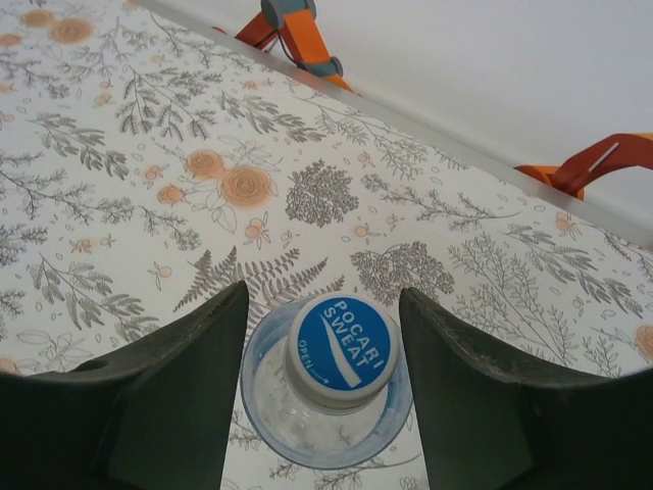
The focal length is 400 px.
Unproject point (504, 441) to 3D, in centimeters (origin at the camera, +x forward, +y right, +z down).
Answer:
(6.2, 2.8, 3.1)

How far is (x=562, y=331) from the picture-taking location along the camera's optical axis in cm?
27.9

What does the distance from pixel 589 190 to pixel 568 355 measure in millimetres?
162

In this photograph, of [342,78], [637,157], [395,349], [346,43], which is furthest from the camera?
[342,78]

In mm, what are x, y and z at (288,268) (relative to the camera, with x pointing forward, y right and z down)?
(287, -29, 18)

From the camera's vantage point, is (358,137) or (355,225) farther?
(358,137)

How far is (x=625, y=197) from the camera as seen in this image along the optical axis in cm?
34.0

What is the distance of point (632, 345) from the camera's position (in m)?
0.277

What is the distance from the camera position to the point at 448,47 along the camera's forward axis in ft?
1.071

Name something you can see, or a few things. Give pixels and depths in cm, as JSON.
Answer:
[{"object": "bottle", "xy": [296, 413], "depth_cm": 13.0}]

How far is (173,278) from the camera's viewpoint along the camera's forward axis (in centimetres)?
27.8

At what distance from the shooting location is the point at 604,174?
0.334 metres

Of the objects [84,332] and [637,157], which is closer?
[84,332]

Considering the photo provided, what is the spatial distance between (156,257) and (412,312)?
217 mm

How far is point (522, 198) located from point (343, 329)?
28.4 cm

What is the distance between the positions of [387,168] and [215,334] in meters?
0.260

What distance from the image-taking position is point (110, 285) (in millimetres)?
272

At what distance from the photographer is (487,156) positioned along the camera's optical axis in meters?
0.364
